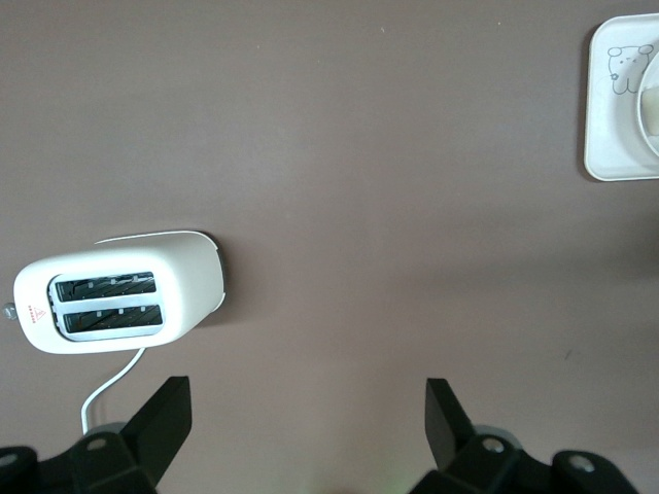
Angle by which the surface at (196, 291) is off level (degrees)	89
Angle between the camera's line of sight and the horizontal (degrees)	81
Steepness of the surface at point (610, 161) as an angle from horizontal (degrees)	1
